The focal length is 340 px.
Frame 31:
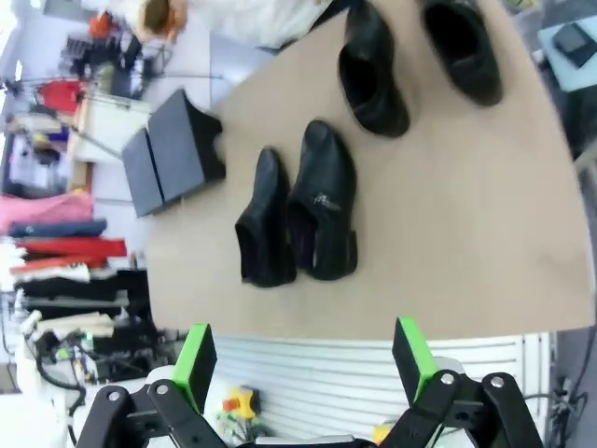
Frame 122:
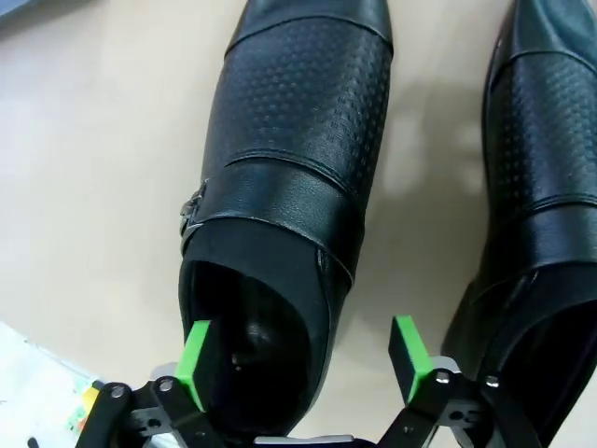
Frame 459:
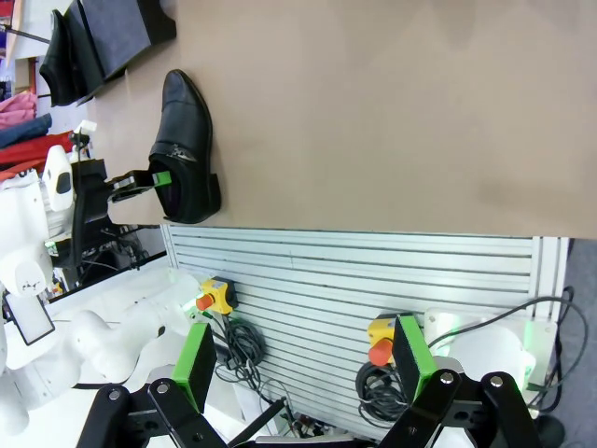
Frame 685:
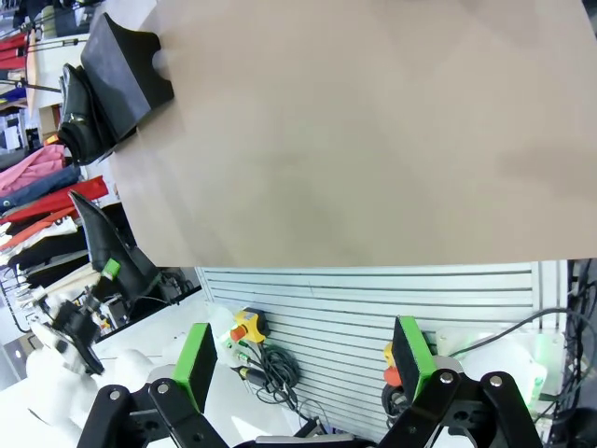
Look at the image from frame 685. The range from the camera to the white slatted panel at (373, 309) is 66.5 cm.
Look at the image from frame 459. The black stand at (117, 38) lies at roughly 52.9 cm from the camera.
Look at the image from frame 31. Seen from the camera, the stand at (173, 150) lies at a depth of 79.8 cm.
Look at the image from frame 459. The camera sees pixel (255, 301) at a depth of 85.5 cm.
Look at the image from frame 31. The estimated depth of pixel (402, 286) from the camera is 47.6 cm.
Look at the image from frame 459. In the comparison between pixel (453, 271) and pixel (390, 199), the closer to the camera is pixel (390, 199).
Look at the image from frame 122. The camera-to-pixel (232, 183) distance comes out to 11.9 cm.
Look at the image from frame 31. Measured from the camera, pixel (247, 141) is 72.8 cm away.
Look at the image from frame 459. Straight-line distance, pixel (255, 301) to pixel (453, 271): 51.2 cm.
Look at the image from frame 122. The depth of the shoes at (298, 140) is 12.8 cm.
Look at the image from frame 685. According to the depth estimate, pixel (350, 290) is 68.9 cm from the camera.
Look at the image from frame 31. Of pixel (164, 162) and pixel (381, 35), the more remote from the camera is pixel (164, 162).
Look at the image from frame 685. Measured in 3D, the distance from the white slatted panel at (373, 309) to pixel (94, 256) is 57.3 cm.
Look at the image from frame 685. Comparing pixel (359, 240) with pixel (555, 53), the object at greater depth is pixel (359, 240).
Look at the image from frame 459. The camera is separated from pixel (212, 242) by 88.7 cm.
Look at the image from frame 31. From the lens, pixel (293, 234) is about 51.4 cm away.
